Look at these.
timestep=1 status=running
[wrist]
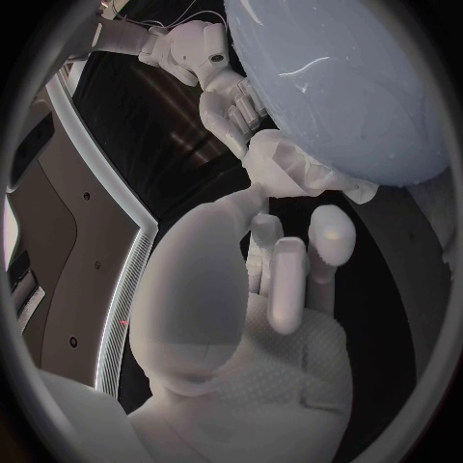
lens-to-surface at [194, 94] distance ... 73.1 centimeters
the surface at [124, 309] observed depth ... 96.0 centimeters
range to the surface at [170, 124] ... 85.2 centimeters
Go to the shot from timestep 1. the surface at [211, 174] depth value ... 117.3 centimeters
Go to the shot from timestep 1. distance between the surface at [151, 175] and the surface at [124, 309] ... 112.1 centimeters
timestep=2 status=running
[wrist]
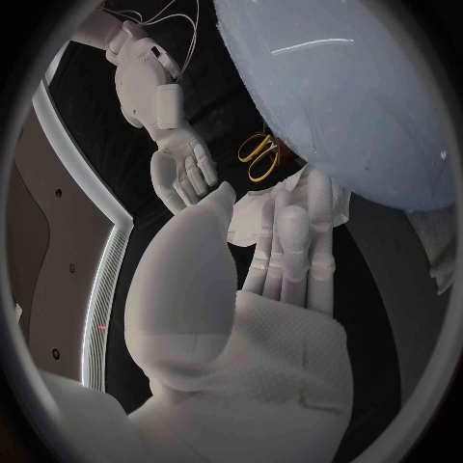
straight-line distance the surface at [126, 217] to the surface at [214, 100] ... 136.5 centimeters
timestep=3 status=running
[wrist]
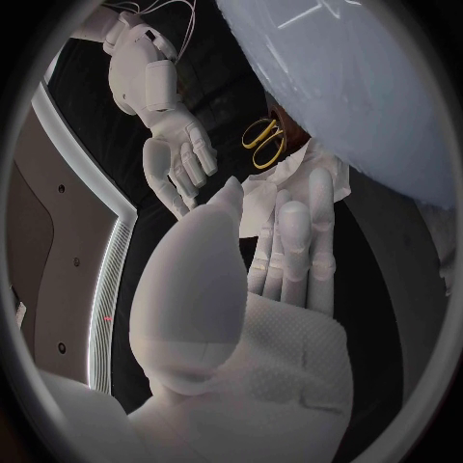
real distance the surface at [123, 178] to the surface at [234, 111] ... 119.4 centimeters
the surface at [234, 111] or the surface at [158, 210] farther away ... The surface at [158, 210]
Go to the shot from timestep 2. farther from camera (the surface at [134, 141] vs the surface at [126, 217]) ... The surface at [126, 217]
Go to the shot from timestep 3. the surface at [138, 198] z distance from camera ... 127.7 centimeters
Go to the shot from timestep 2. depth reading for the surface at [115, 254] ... 105.1 centimeters
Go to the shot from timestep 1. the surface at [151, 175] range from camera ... 113.4 centimeters
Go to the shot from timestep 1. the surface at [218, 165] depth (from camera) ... 111.8 centimeters
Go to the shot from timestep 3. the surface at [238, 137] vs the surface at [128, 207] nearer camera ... The surface at [238, 137]
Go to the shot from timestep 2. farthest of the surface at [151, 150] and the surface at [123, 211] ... The surface at [123, 211]
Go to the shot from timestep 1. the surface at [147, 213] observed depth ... 138.3 centimeters
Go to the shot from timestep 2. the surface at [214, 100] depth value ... 75.1 centimeters
